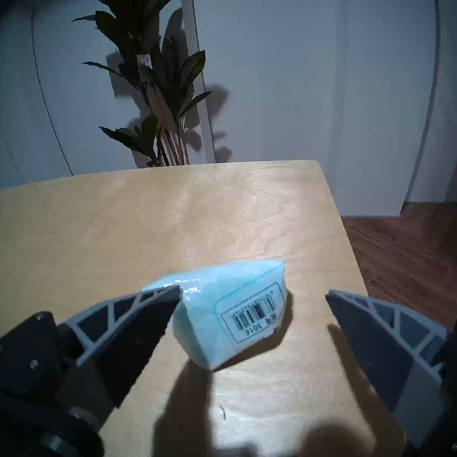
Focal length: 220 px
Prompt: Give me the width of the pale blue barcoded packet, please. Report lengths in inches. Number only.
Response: 2.0

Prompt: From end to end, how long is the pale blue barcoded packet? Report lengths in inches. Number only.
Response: 2.9

